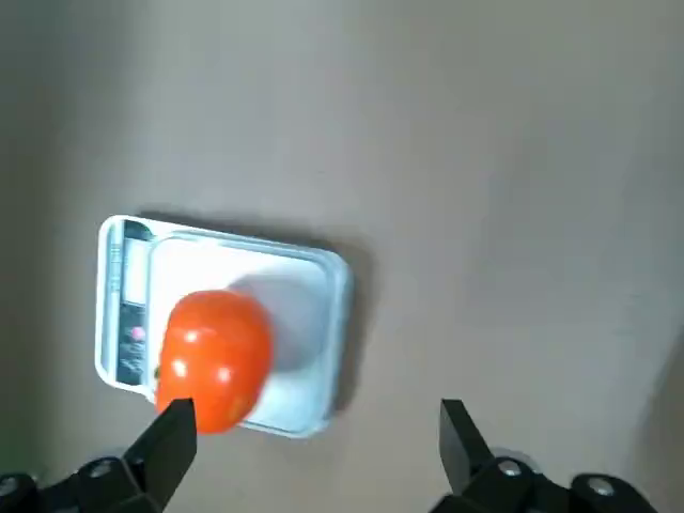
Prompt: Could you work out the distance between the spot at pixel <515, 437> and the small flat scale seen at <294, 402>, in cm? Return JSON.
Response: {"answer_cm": 17.4}

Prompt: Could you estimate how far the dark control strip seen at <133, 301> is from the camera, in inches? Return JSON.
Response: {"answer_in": 12.9}

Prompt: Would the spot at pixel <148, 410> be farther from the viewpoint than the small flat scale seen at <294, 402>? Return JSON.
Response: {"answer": true}

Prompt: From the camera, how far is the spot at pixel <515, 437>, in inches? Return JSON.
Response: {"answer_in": 12.6}

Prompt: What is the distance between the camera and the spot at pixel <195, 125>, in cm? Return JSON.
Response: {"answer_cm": 31.8}

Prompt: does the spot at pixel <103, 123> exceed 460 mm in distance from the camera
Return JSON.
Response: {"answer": false}

